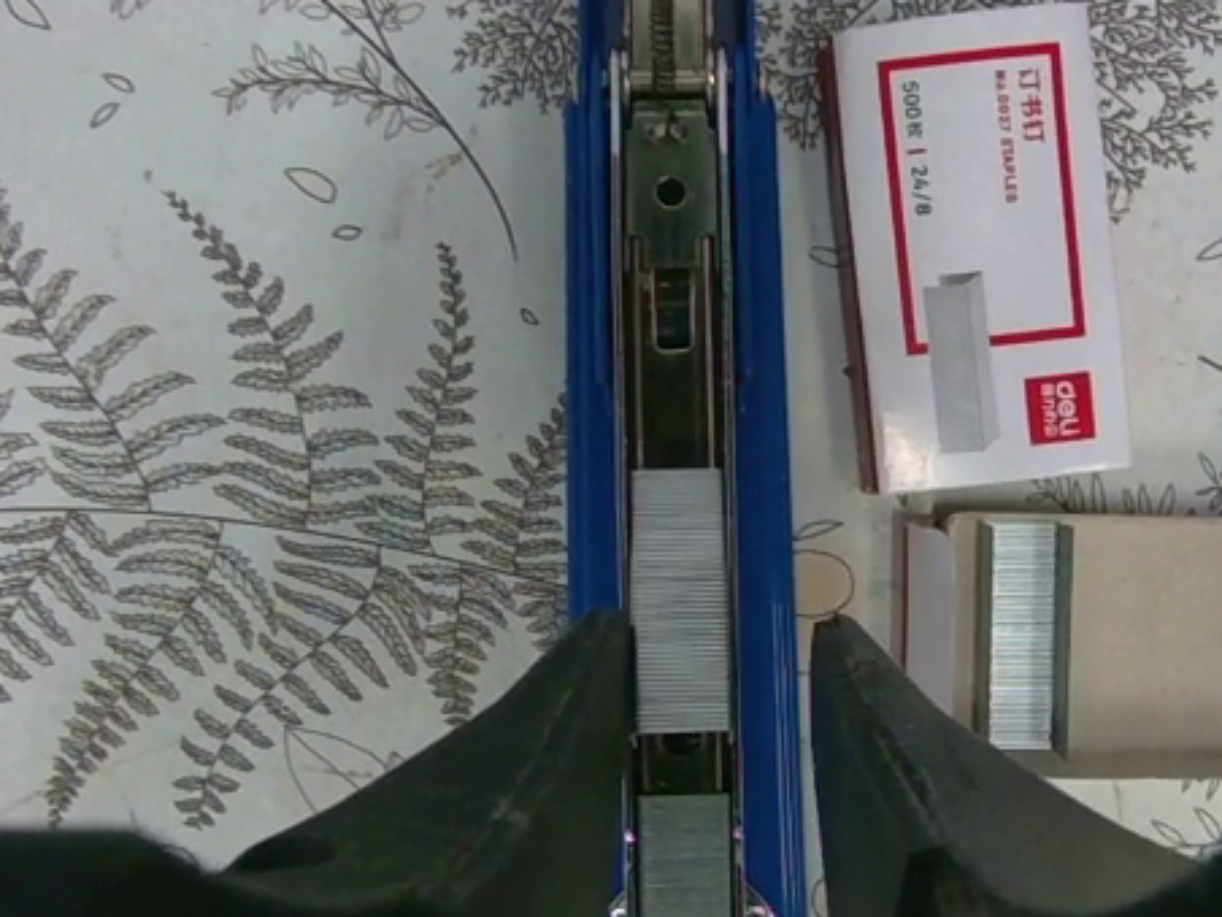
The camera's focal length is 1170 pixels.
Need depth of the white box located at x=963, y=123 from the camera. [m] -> 0.17m.
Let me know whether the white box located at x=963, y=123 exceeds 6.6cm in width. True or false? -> False.
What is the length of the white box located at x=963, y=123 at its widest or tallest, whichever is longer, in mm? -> 67mm.
